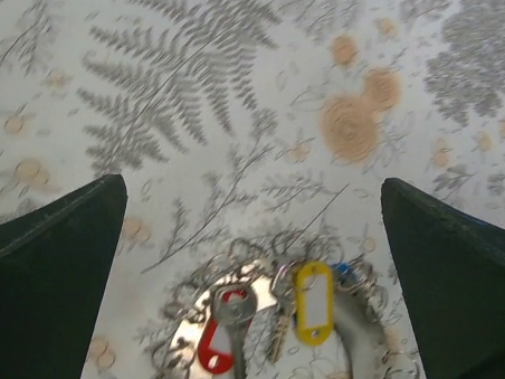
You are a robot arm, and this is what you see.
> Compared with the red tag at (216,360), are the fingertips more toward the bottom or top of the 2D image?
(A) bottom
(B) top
B
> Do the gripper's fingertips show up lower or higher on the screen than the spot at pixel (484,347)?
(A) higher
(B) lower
A
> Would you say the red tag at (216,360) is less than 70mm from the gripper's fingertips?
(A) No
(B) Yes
A
